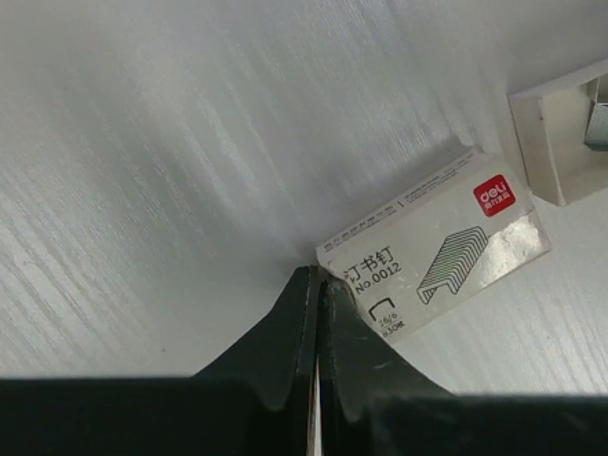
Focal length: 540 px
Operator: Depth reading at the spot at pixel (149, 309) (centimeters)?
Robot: 14.9 cm
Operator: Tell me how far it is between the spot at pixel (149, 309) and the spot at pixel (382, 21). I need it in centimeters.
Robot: 9.8 cm
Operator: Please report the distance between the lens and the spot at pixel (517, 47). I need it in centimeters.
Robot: 13.8 cm
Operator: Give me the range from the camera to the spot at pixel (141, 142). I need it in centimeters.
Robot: 13.4 cm
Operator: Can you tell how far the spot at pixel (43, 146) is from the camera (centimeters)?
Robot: 13.1 cm
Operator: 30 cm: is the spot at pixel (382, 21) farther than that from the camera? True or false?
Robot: False
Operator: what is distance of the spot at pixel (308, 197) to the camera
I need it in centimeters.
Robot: 14.4 cm
